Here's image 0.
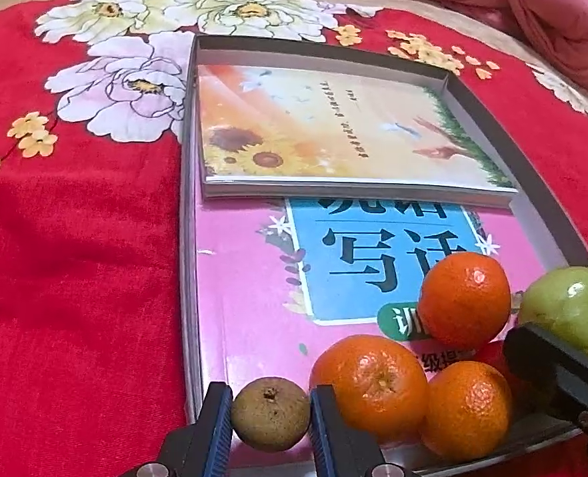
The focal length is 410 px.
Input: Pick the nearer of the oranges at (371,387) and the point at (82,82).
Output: The oranges at (371,387)
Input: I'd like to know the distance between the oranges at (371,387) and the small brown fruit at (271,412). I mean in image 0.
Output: 1.4 inches
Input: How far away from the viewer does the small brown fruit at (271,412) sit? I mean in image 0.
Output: 4.1 inches
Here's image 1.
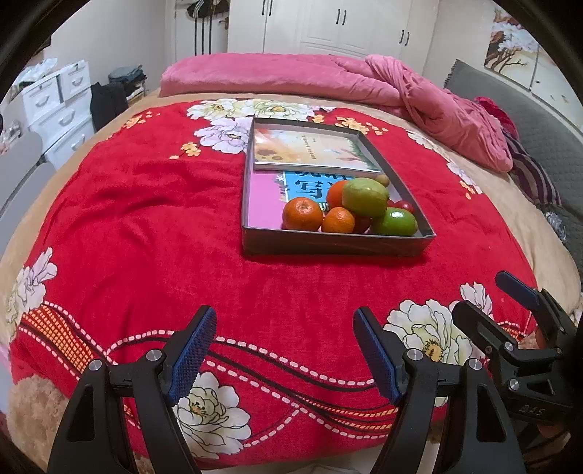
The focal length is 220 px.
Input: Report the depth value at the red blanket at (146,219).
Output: 8.8 inches
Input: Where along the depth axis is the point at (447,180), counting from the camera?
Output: 14.8 inches
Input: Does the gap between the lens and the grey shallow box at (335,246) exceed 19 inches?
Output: No
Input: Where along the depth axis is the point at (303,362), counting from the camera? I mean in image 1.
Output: 6.5 inches
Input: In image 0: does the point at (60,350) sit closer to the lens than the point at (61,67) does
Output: Yes
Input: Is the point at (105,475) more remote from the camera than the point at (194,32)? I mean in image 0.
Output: No
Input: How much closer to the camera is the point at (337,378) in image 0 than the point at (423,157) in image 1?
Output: 11.7 inches
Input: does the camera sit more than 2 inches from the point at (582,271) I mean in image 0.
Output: Yes
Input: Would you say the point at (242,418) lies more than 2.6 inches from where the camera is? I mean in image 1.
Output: Yes
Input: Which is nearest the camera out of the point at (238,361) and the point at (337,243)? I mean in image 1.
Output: The point at (238,361)
